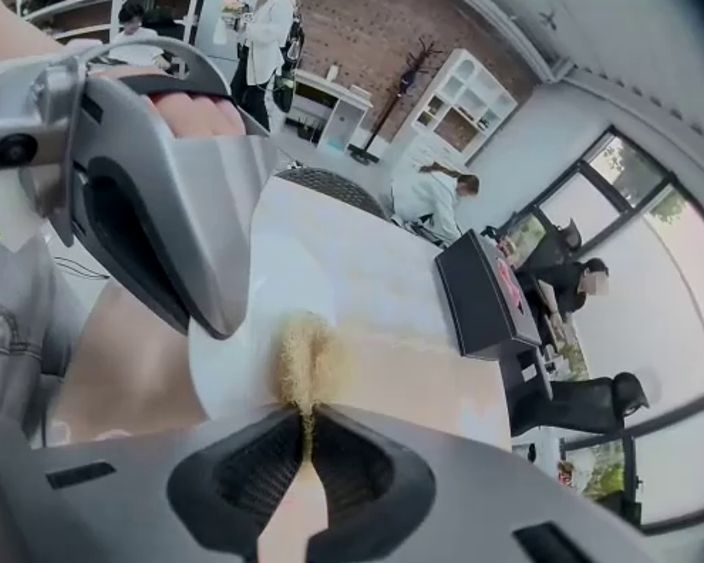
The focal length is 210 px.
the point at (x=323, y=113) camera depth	97.0 inches.
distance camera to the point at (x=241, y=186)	2.7 inches.
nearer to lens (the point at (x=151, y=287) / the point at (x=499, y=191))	The point at (x=151, y=287).
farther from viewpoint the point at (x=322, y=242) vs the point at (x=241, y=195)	The point at (x=322, y=242).
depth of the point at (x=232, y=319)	3.0 inches.
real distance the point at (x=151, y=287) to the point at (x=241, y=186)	1.9 inches.
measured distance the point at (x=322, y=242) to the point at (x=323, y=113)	121.7 inches.
